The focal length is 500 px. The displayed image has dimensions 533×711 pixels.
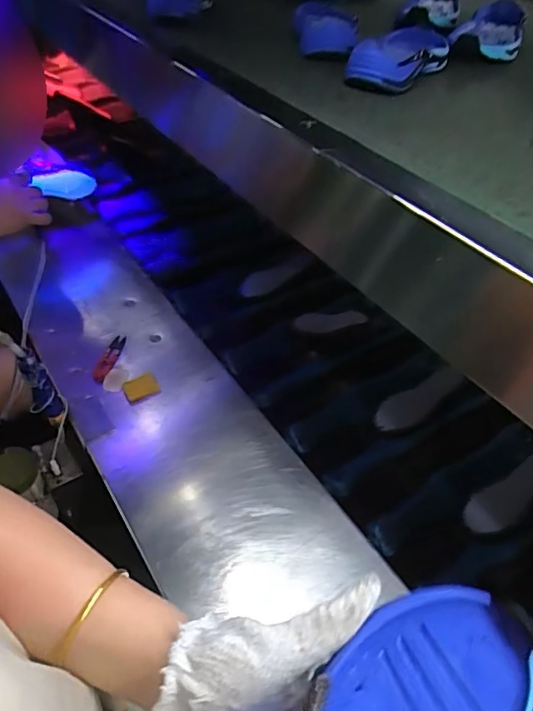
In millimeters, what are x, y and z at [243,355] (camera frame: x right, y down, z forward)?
(-41, -1, 900)

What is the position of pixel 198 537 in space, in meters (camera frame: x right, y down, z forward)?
(-0.085, 0.228, 0.626)

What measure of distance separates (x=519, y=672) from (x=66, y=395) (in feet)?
2.254

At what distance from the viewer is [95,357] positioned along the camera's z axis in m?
0.840

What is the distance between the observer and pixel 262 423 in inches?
29.74

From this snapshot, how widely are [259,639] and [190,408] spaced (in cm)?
52.4

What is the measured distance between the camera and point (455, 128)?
0.471 meters

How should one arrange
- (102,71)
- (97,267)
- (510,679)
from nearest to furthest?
(510,679)
(102,71)
(97,267)

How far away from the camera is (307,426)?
0.795 metres

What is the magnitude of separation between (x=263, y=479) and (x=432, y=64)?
21.59 inches

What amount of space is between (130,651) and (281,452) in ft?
1.461

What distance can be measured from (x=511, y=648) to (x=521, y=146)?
1.328 feet

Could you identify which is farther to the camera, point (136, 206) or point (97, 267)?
point (136, 206)

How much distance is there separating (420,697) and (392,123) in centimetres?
45.7

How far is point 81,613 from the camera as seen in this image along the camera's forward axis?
28.5 cm

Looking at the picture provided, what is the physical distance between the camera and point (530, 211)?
37.2 centimetres

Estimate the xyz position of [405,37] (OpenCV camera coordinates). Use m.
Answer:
(0.172, -0.393, 0.619)

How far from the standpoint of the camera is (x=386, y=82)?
0.510 meters

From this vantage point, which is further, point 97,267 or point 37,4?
point 97,267

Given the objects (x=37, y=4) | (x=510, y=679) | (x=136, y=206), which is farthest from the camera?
(x=136, y=206)

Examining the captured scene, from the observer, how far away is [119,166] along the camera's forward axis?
4.551 feet

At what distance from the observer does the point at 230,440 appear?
0.725 metres

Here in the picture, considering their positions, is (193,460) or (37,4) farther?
(37,4)
